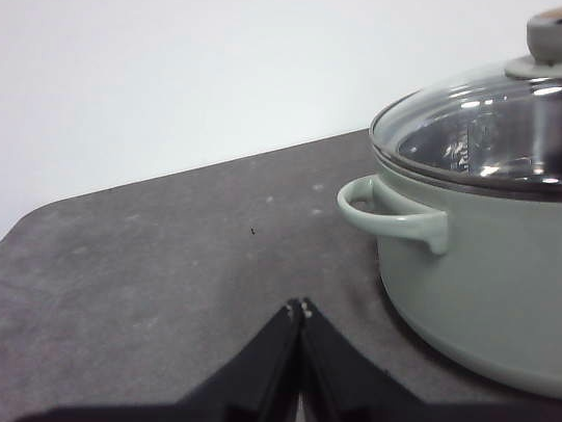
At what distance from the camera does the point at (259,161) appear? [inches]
It's 30.1 in away.
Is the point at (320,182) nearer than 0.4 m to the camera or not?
no
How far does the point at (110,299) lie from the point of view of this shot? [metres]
Depth: 0.468 m.
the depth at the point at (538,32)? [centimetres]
26.2 cm or so.
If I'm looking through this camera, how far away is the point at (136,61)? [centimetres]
About 73.0 cm from the camera.
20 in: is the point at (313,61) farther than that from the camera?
yes
